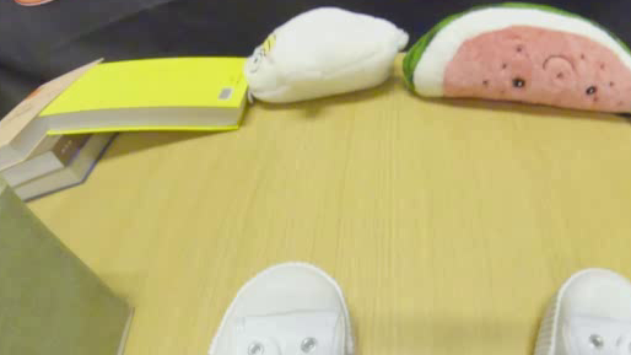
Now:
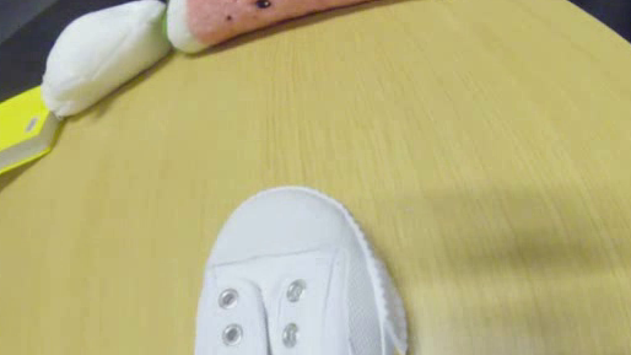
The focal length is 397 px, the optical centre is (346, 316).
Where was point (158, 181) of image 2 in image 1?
[441, 209]
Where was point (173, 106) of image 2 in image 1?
[426, 139]
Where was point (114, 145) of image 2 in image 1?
[350, 151]
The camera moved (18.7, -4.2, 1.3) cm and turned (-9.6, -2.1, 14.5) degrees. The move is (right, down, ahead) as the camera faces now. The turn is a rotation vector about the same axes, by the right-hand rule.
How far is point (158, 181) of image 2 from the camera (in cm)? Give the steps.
Match in image 1: (441, 209)
Lens distortion: too large to triangulate
Depth by eye ≈ 24.9 cm
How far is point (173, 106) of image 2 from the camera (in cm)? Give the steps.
Match in image 1: (426, 139)
Lens distortion: too large to triangulate
Depth by eye ≈ 28.4 cm
